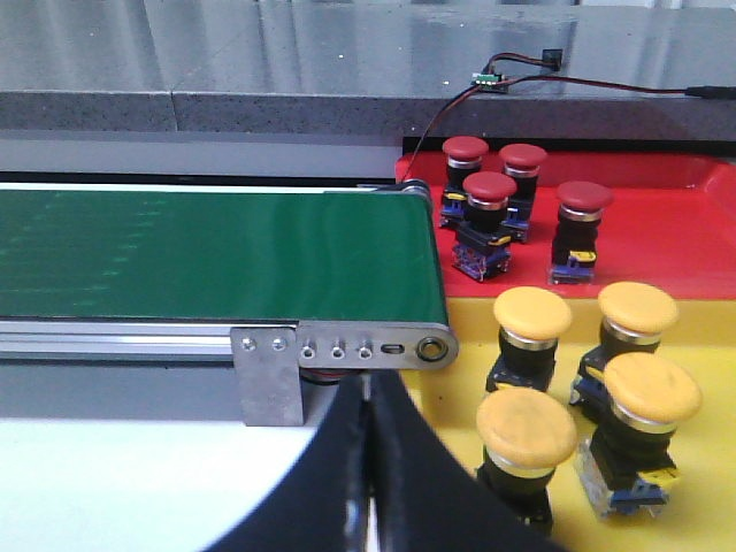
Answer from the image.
Q1. To grasp the yellow-capped button at <533, 313>, what opening width is needed?
A1. The width across the yellow-capped button at <533, 313> works out to 3.7 cm.

Q2. Any idea how far the red tray at <668, 229> is from the yellow tray at <698, 518>?
A2. The straight-line distance between the red tray at <668, 229> and the yellow tray at <698, 518> is 30.4 cm.

